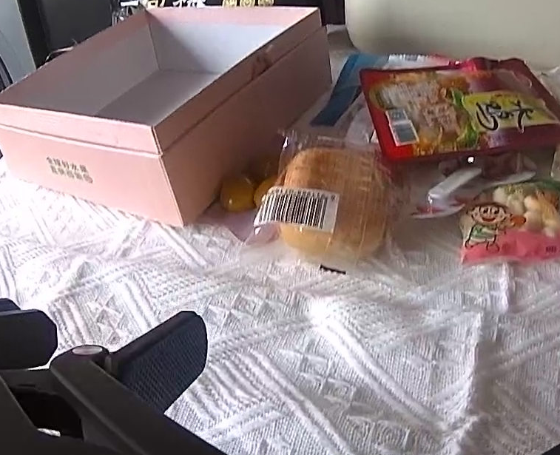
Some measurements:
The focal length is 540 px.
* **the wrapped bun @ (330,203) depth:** 26 centimeters
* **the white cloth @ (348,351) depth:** 23 centimeters
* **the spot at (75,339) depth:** 26 centimeters
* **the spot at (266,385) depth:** 23 centimeters
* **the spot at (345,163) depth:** 28 centimeters
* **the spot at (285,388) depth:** 22 centimeters
